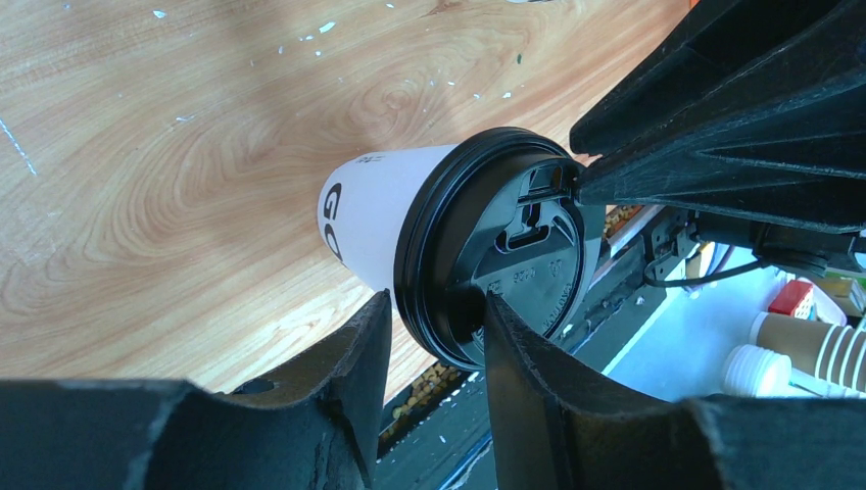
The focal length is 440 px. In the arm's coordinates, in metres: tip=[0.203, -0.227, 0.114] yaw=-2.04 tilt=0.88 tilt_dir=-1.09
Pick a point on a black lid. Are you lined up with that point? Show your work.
Black lid: pixel (500, 237)
Spot straight below the gripper: (436, 300)
Gap right in the picture ≈ 0.016 m
Gap up in the picture ≈ 0.022 m
Picture right, in the arm's axes = (cos(yaw), sin(yaw)) = (cos(-2.04), sin(-2.04)) = (-0.452, -0.892)
Picture up, in the arm's axes = (-sin(yaw), cos(yaw)) = (0.892, -0.452)
Move = gap right · picture right + gap up · picture up = 0.016 · (-0.452, -0.892) + 0.022 · (0.892, -0.452) = (0.012, -0.024) m
Goal = tip + move = (0.203, -0.227) + (0.012, -0.024) = (0.215, -0.251) m
Distance to move = √(0.012² + (-0.024)²) = 0.027 m
Lined up (within 0.02 m)? 0.027 ≥ 0.02, so no
